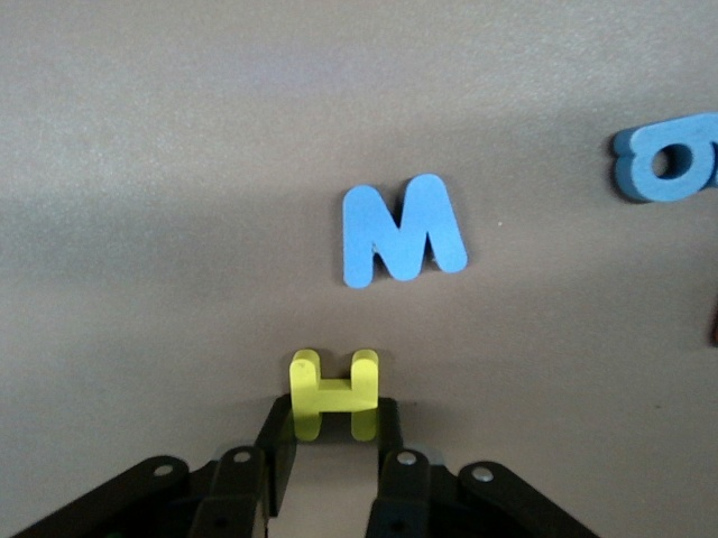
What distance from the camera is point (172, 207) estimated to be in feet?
0.454

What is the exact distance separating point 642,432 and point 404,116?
140 mm

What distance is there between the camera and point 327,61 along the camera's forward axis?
12.7 centimetres

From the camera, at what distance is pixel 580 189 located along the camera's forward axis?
0.443 feet

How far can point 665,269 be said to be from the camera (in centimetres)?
14.1

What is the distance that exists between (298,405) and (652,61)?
15.2 cm

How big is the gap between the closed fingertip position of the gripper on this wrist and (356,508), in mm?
29

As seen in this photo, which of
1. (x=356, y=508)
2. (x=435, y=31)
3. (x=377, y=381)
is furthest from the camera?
(x=356, y=508)

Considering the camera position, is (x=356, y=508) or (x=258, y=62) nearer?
(x=258, y=62)

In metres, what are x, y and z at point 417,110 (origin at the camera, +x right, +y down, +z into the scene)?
(0.017, -0.049, 0.130)

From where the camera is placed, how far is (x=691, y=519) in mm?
166

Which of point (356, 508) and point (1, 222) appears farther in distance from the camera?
point (356, 508)

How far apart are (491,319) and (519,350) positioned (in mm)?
15

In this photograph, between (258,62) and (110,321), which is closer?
(258,62)

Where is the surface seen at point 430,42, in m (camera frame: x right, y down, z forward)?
(0.020, -0.067, 0.125)

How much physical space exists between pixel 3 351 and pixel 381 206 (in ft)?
0.465

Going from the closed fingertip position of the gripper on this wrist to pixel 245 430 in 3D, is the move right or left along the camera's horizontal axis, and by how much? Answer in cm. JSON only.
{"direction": "left", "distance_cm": 3.3}

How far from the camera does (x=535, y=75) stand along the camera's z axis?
0.417 ft

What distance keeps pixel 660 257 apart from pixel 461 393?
7.9cm

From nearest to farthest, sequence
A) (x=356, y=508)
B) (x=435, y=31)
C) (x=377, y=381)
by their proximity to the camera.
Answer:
(x=435, y=31)
(x=377, y=381)
(x=356, y=508)

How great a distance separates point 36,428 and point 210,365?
72 millimetres

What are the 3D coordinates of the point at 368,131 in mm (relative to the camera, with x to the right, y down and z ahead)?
(2, -43, 132)

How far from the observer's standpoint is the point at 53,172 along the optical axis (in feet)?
0.446

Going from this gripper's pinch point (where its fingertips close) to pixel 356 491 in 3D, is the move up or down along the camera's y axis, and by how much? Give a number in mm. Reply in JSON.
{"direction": "down", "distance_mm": 21}

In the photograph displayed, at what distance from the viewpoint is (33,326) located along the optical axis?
0.490ft

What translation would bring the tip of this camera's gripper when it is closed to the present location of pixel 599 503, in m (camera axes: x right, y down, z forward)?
(0.101, 0.026, 0.000)

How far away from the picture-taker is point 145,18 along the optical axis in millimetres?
124
